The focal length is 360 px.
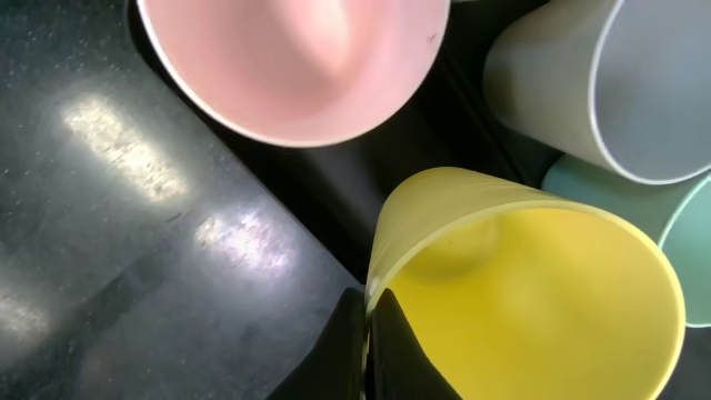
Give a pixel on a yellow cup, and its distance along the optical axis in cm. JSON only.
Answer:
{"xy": [522, 291], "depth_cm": 13.8}

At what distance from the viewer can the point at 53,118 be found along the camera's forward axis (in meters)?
0.16

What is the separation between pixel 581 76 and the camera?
114 mm

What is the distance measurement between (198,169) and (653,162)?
0.660 feet

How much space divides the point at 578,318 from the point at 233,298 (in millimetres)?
166

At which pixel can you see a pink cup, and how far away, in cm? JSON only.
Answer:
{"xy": [294, 67], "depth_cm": 16.2}

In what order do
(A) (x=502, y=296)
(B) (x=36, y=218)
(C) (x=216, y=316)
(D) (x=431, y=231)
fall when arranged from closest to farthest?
1. (D) (x=431, y=231)
2. (A) (x=502, y=296)
3. (B) (x=36, y=218)
4. (C) (x=216, y=316)

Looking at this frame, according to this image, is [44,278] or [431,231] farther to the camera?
[44,278]

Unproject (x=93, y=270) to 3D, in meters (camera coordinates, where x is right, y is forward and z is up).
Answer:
(-0.130, 0.182, -0.036)

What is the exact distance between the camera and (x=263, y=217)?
0.19m

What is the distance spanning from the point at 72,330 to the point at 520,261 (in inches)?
8.78

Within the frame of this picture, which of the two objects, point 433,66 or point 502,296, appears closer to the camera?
point 502,296

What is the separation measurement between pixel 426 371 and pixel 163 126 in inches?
6.32

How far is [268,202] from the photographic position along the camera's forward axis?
0.625 feet

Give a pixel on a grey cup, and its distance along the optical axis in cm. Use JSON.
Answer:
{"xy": [622, 78], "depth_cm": 16.4}

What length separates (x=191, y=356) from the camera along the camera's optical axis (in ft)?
0.68

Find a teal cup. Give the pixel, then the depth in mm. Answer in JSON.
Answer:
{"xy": [691, 243], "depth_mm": 172}

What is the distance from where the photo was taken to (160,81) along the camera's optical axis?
6.51 inches

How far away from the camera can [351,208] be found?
20.0cm

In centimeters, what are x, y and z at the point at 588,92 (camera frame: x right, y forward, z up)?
(7.5, 11.2, 3.4)

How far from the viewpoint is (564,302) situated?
123 mm
